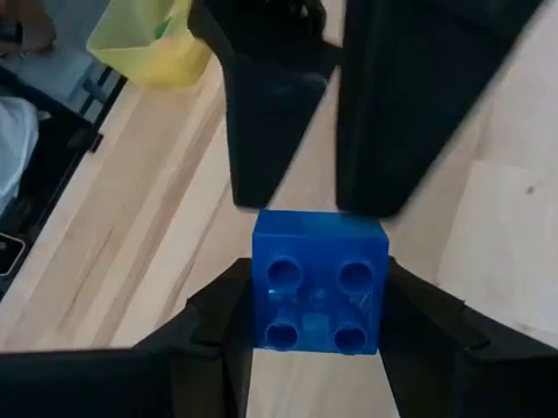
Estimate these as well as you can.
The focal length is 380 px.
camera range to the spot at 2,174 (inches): 20.3
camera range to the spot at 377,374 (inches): 9.2
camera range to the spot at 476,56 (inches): 2.5
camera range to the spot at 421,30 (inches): 2.4
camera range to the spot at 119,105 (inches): 18.7
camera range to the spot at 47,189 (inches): 18.3
